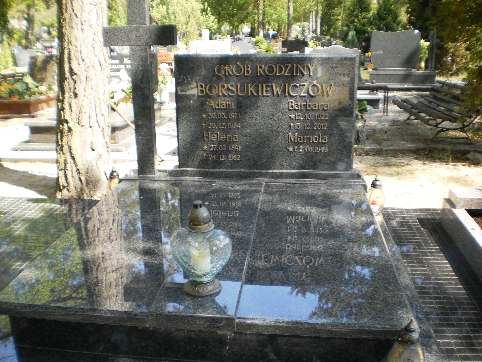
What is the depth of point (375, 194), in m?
3.124
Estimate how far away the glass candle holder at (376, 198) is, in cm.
318.1
